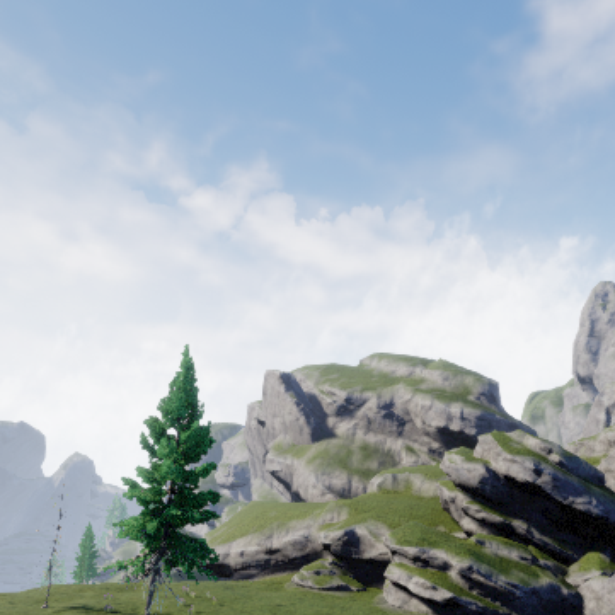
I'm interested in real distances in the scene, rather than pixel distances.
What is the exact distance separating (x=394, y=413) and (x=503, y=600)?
3833 cm

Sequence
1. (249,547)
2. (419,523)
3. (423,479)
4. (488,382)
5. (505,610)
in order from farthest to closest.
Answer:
(488,382) > (423,479) > (249,547) > (419,523) > (505,610)

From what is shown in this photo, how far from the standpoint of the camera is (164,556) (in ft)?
80.6

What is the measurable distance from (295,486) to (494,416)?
94.9ft

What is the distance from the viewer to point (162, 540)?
2439 cm

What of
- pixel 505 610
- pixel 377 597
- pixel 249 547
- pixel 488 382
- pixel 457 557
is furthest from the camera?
pixel 488 382

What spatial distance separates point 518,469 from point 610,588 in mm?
11129

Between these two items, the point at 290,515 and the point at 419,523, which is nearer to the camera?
the point at 419,523

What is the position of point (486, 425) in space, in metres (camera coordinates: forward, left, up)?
(68.09, -23.16, -15.81)

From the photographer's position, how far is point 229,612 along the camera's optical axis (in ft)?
118

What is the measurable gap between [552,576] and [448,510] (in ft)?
35.9

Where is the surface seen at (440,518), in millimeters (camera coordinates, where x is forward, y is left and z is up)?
(50535, -13154, -21208)

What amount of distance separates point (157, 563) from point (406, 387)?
56924 millimetres

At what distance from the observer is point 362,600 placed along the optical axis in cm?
4169

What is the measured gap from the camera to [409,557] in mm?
41191

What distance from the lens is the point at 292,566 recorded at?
2037 inches

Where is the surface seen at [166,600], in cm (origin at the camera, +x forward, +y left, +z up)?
(3785, 1061, -2223)

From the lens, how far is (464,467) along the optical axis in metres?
47.0

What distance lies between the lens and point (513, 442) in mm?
48154

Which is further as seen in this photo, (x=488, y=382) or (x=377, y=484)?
(x=488, y=382)

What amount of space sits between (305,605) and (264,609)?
3.45 metres

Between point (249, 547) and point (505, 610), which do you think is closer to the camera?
point (505, 610)

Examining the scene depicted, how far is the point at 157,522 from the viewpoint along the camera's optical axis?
78.1 feet
